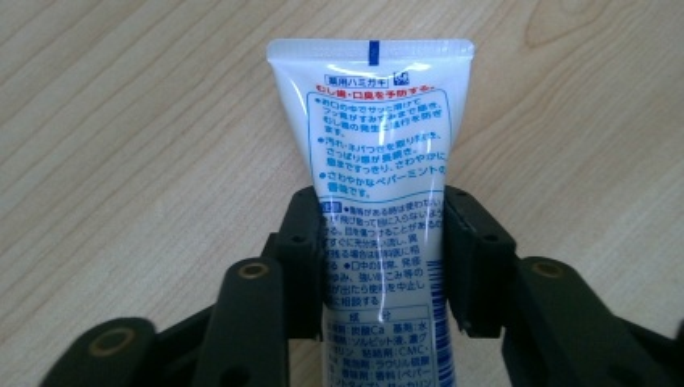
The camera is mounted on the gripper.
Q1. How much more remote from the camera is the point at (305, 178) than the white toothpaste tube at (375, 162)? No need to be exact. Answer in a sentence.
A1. Along the optical axis, the point at (305, 178) is offset behind the white toothpaste tube at (375, 162) by 3 cm.

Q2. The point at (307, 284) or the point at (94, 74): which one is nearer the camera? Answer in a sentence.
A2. Looking at the point at (307, 284) and the point at (94, 74), the camera sits closer to the point at (307, 284).

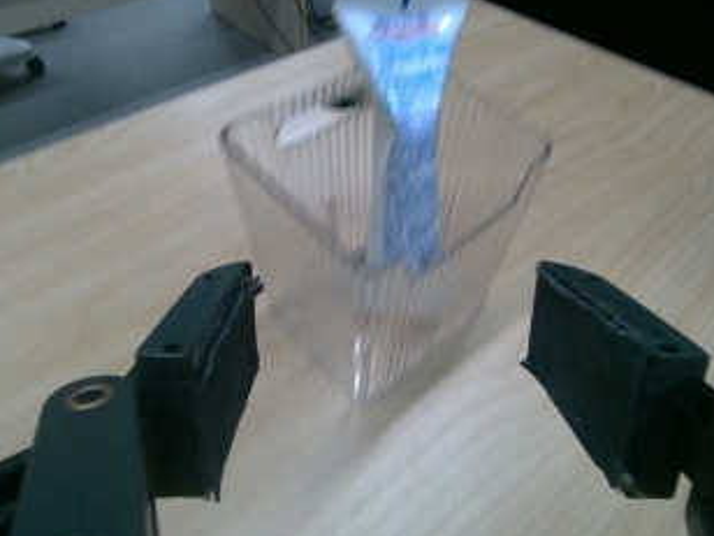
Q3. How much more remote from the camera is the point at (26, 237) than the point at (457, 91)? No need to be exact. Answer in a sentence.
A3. Along the optical axis, the point at (26, 237) is offset behind the point at (457, 91) by 7 cm.

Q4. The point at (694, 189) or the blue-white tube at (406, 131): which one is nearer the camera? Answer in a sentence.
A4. Looking at the point at (694, 189) and the blue-white tube at (406, 131), the camera sits closer to the blue-white tube at (406, 131).

